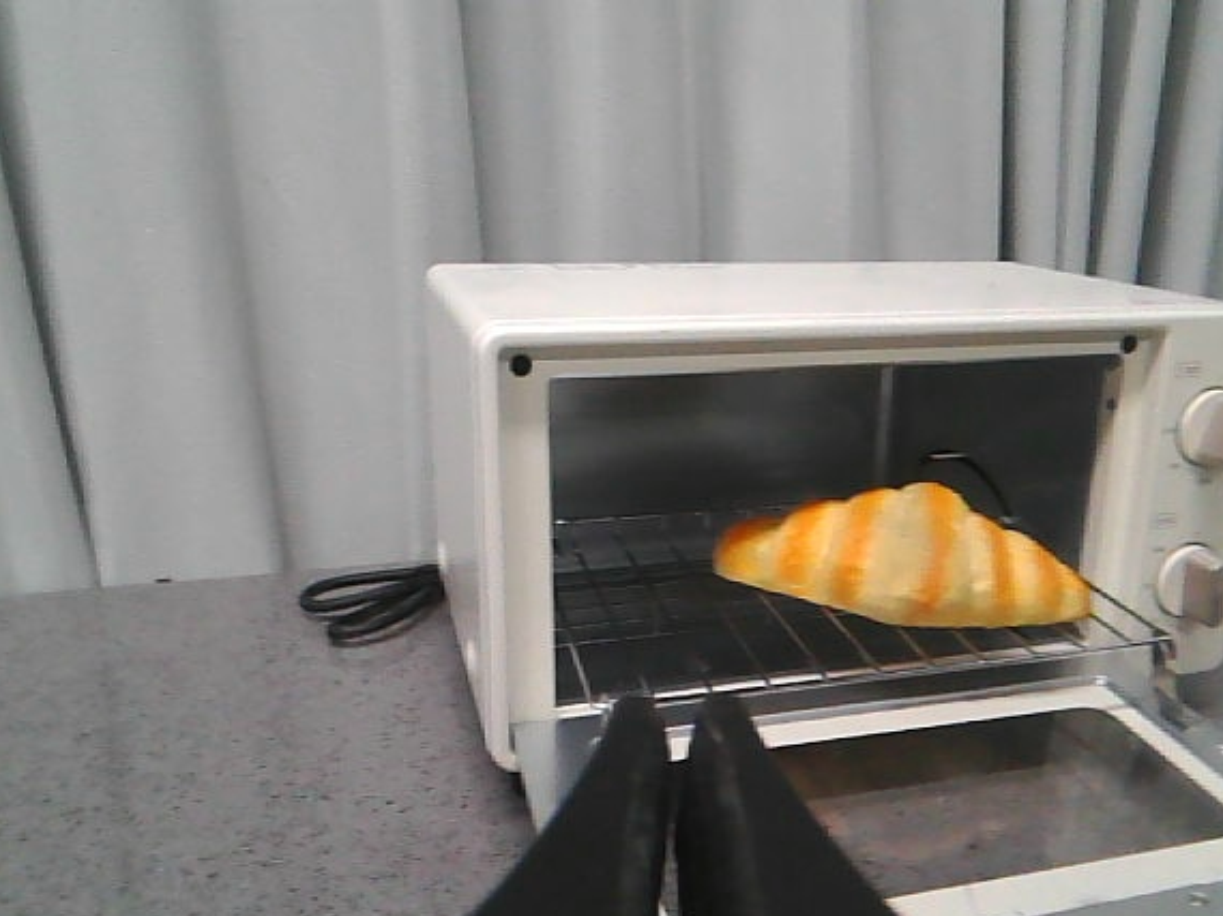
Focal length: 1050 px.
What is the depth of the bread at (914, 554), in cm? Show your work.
True span ≈ 14.1 cm
Endpoints: (715, 554), (1050, 554)
Span in the image = 1050 - 715 = 335 px
Depth = focal length * true span / span in the image = 1050 * 14.1 / 335 = 44.2 cm
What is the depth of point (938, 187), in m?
0.776
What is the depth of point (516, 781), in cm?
44.7
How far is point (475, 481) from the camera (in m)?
0.397
